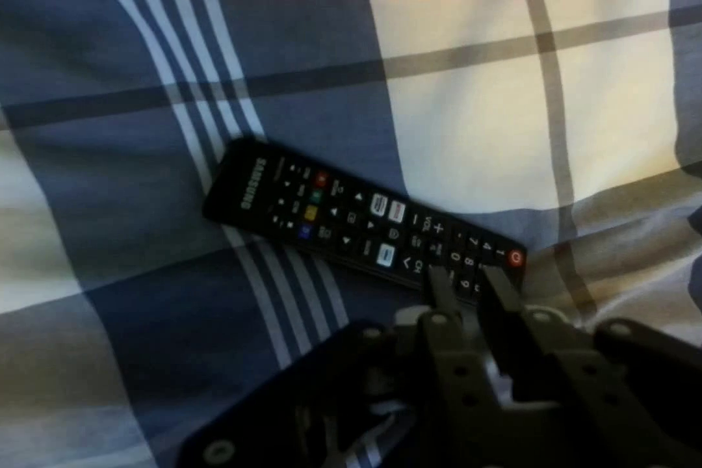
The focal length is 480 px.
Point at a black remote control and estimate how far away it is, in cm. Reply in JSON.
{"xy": [284, 197], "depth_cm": 21.3}
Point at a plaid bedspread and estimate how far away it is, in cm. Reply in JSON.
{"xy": [578, 121], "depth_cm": 23.7}
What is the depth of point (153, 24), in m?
0.192
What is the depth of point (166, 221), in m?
0.213
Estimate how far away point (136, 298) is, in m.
0.202
